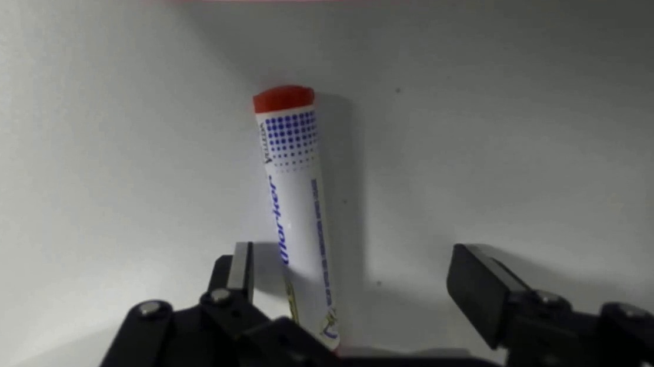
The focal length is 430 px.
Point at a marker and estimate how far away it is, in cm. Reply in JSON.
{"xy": [284, 104], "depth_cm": 14.4}
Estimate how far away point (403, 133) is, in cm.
16.4
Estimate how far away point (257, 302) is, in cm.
18.3
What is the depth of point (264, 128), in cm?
15.0
